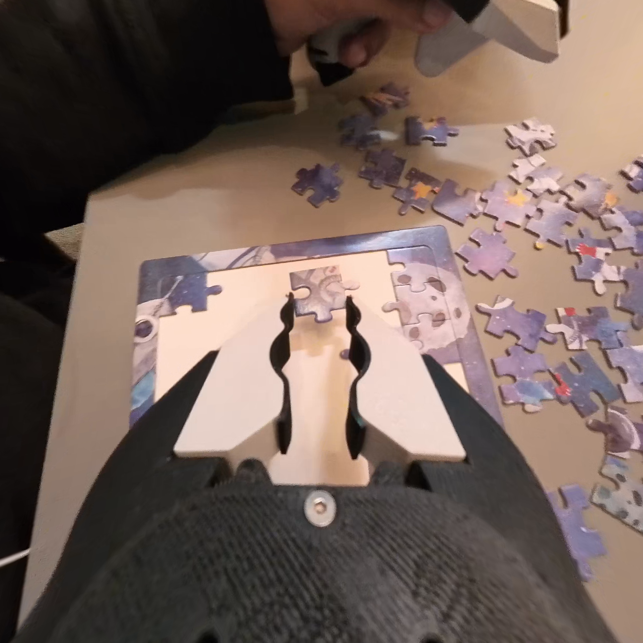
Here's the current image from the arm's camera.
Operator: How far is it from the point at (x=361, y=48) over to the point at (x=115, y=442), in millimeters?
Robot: 293
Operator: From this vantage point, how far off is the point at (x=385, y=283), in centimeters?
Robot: 18.2
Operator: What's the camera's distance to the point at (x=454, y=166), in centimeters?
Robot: 20.7
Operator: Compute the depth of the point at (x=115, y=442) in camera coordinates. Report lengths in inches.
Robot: 6.2
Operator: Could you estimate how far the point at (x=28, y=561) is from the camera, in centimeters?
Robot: 14.1
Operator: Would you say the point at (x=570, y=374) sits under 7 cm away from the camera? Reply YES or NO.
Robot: NO
